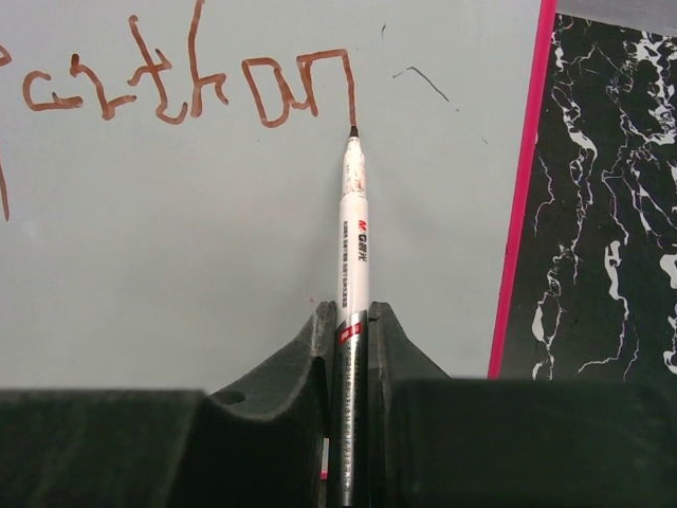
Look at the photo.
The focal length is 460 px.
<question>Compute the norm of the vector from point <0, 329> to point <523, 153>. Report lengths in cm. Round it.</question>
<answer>24 centimeters</answer>
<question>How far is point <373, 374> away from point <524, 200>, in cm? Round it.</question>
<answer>13 centimeters</answer>
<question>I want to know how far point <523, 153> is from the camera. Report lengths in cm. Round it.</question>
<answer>18 centimeters</answer>
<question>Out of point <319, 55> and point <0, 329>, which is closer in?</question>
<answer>point <319, 55></answer>
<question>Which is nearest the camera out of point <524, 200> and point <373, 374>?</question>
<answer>point <373, 374></answer>
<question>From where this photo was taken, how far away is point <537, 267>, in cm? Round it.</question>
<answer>34 centimeters</answer>
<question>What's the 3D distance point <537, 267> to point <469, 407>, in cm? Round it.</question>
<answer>34 centimeters</answer>
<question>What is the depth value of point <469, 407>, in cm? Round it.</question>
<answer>3 centimeters</answer>
